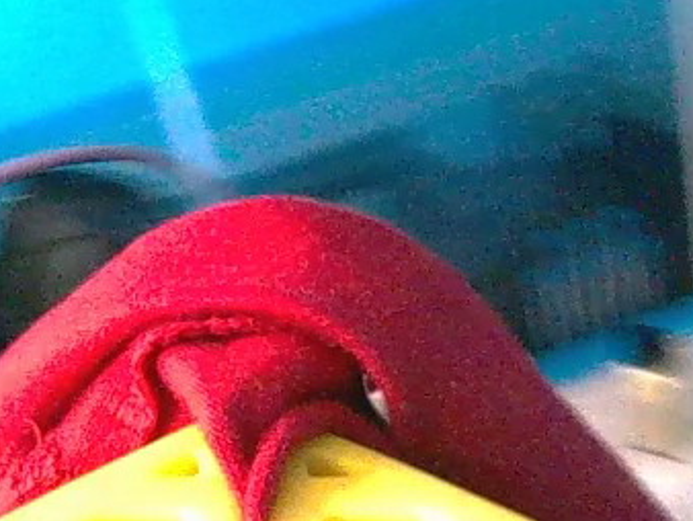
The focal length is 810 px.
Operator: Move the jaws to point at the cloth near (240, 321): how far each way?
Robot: left by 0.2 cm, up by 0.8 cm
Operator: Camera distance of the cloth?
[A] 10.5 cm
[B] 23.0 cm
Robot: [A]
